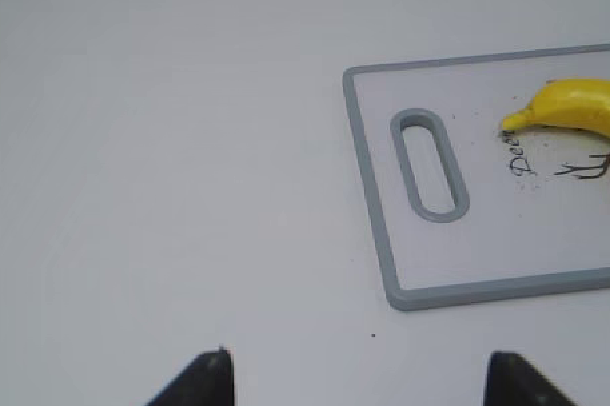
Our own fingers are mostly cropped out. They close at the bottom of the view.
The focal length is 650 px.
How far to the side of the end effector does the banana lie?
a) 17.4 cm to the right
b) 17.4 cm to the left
a)

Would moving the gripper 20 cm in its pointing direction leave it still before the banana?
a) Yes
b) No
a)

